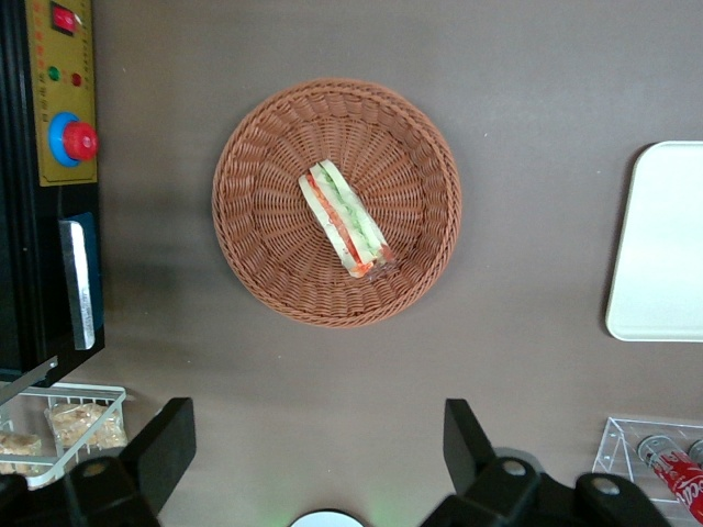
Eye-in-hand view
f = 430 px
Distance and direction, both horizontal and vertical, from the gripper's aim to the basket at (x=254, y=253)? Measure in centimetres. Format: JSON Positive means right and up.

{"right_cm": -11.4, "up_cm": 0.9}

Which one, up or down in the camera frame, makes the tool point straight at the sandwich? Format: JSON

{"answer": "up"}

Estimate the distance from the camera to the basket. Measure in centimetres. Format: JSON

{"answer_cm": 54.6}

